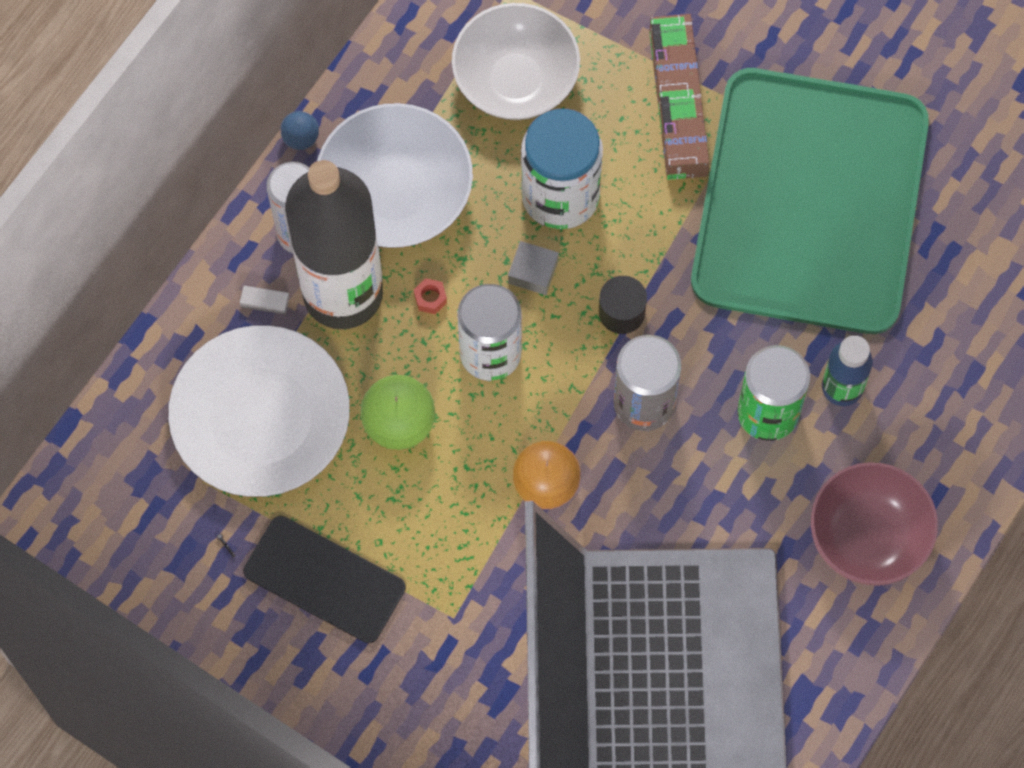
Taking 5 m as the threshold, is the jar seen at <561, 169> beyond it from the camera? -> no
For this image, determine the depth of the block seen at <264, 300>. Measure in m. -> 2.94
Find the depth of the bowl seen at <874, 523>. Measure in m. -> 2.87
